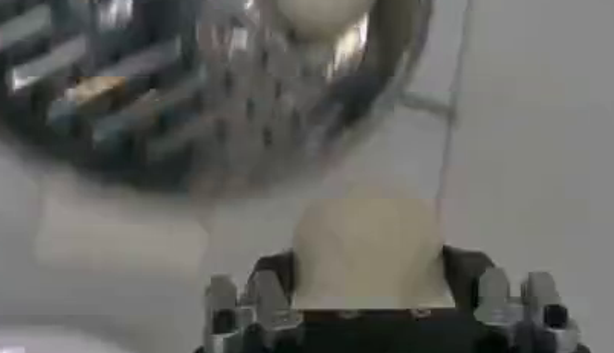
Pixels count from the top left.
**Can you estimate how far the steamer @ <130, 25> is from the surface at <501, 196>? I need it in meters. Format: JSON**
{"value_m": 0.458}

**How far is the steamer @ <130, 25> from where the picture was taken? I need it in meters. Format: JSON**
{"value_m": 0.299}

**Report the depth value at the surface at <562, 58>. I need it in meters. Format: JSON**
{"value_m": 0.622}

**How far back from the lens is the surface at <338, 170>? I need it in meters. Format: JSON**
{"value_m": 0.512}

**distance from camera to the surface at <306, 188>? I need it in meters. Format: JSON**
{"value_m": 0.499}

